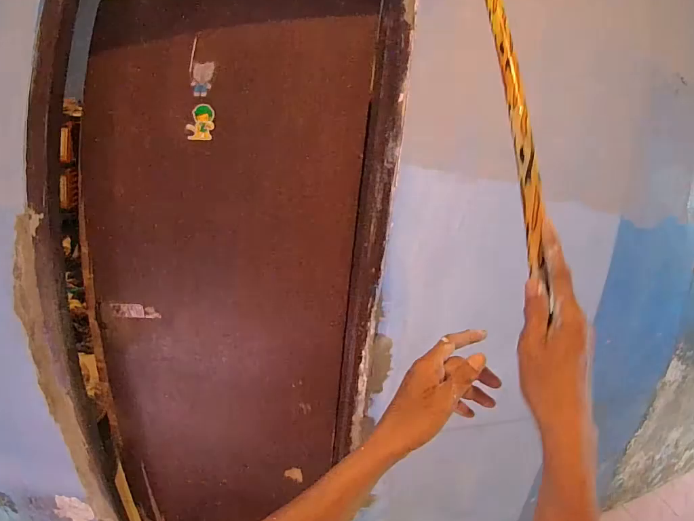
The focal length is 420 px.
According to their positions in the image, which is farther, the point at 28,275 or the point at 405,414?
the point at 28,275

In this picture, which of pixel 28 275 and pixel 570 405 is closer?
pixel 570 405

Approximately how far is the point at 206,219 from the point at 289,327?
0.343 metres

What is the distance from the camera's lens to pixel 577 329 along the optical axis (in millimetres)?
296

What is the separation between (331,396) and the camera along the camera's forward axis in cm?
110.4

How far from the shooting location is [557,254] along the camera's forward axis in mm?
327

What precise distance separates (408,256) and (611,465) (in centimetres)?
141.7

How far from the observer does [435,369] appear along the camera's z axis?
395 millimetres

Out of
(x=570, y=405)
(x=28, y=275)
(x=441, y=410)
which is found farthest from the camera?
(x=28, y=275)

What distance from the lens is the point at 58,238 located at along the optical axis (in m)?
0.795

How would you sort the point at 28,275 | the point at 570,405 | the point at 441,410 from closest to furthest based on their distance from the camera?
the point at 570,405 < the point at 441,410 < the point at 28,275

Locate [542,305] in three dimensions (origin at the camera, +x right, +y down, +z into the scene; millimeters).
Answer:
(166, 38, 327)

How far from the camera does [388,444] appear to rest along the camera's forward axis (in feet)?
1.156

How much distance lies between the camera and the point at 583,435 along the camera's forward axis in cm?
27.0

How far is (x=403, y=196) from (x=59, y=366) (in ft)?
3.029

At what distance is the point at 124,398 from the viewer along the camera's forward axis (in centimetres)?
112.7

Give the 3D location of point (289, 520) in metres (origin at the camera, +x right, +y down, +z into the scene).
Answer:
(-0.056, 0.241, 0.333)

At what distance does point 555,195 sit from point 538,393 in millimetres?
750

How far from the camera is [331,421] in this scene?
1128mm

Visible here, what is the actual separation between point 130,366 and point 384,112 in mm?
996

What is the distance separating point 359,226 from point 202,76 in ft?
1.673

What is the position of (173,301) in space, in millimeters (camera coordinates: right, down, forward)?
(-466, 109, 1051)
